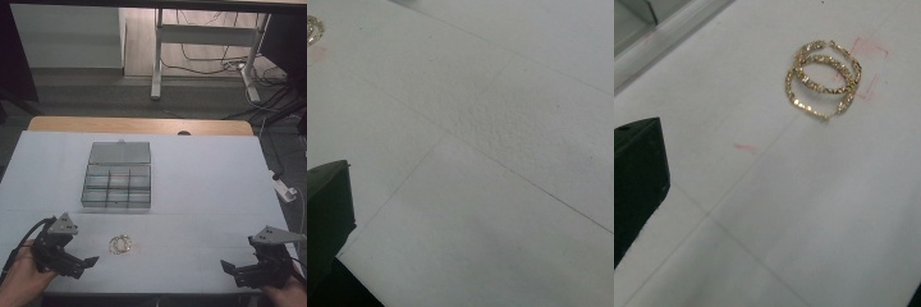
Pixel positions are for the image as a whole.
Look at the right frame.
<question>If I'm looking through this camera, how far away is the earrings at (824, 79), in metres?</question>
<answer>0.176 metres.</answer>
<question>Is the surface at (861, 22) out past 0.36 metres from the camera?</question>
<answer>no</answer>
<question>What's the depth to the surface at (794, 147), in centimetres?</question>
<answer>The depth is 16.1 centimetres.</answer>
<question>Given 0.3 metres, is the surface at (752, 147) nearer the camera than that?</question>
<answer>yes</answer>
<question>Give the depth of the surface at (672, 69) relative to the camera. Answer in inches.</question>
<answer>Roughly 7.0 inches from the viewpoint.</answer>
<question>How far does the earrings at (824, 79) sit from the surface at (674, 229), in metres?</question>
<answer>Roughly 0.124 metres in a straight line.</answer>
